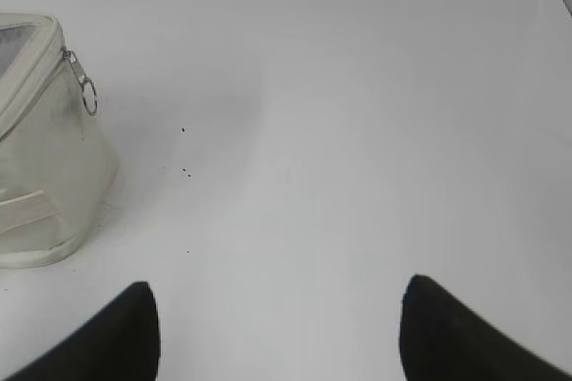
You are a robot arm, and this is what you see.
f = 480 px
sideways offset the bag at column 28, row 167 vs gripper
Report lengths in mm. Roughly is fine.
165 millimetres to the left.
Would the bag at column 28, row 167 remain out ahead of the end effector after it moves 500 millimetres forward?
No.
